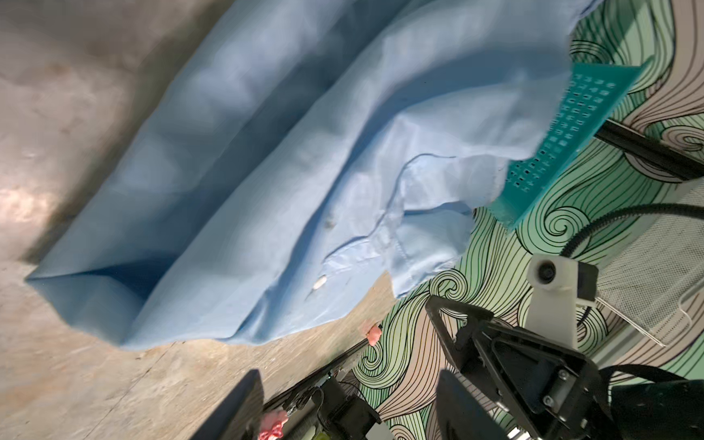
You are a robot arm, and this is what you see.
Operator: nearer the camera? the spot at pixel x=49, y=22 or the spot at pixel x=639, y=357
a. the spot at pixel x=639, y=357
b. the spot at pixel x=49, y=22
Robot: b. the spot at pixel x=49, y=22
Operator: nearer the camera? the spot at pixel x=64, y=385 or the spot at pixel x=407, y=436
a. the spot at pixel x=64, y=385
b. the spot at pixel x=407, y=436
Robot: a. the spot at pixel x=64, y=385
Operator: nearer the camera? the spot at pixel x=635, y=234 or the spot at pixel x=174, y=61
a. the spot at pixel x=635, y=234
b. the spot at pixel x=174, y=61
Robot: b. the spot at pixel x=174, y=61
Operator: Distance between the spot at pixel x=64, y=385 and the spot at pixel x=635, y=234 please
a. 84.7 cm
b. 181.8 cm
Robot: a. 84.7 cm
